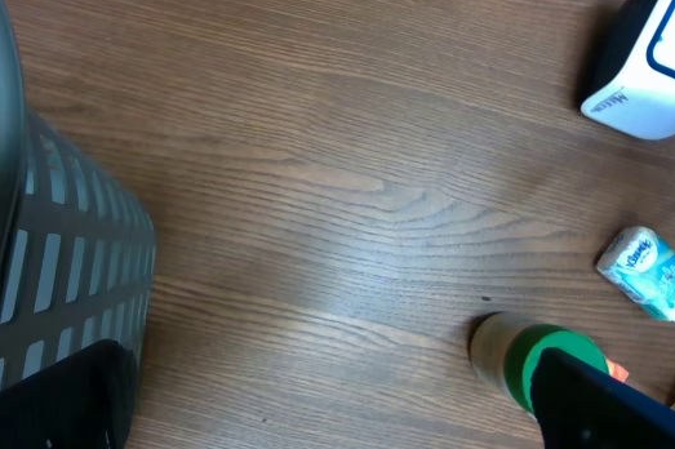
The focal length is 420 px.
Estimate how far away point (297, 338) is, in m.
0.354
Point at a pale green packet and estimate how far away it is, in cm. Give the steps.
Pixel: (640, 263)
Edges: (631, 297), (671, 250)
Apparent size = √((671 − 631)² + (297 − 250)²) = 62 px
True size ≈ 5.4 cm
Distance from the camera = focal length × true size / apparent size = 420 × 5.4 / 62 = 36.6 cm
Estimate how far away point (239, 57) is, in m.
0.368
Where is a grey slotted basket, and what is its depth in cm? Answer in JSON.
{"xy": [84, 249], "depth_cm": 17.9}
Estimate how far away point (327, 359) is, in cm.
35.5
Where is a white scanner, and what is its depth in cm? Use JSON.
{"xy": [671, 53], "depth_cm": 33.4}
